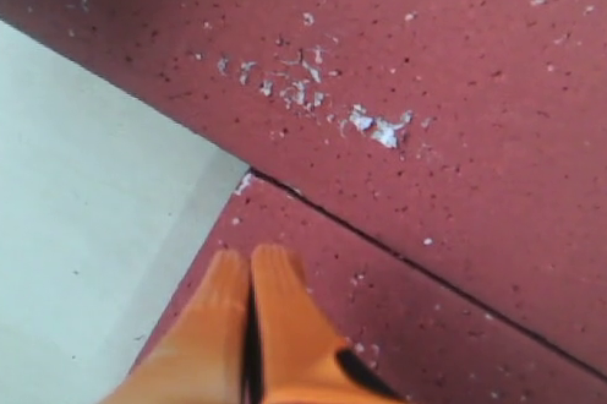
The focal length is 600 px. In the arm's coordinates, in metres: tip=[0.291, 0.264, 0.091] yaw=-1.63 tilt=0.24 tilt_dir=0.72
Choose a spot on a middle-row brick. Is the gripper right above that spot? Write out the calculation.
Middle-row brick: pixel (417, 26)
Spot straight below the gripper: (283, 214)
Gap right in the picture ≈ 0.034 m
Gap up in the picture ≈ 0.053 m
Picture right, in the arm's axes = (cos(yaw), sin(yaw)) = (cos(-1.63), sin(-1.63)) = (-0.059, -0.998)
Picture up, in the arm's axes = (-sin(yaw), cos(yaw)) = (0.998, -0.059)
Move = gap right × picture right + gap up × picture up = 0.034 × (-0.059, -0.998) + 0.053 × (0.998, -0.059) = (0.051, -0.037) m
New position = tip + move = (0.291, 0.264) + (0.051, -0.037) = (0.342, 0.227) m
Distance to move = √(0.051² + (-0.037)²) = 0.063 m
Lined up (within 0.02 m)? 0.063 ≥ 0.02, so no
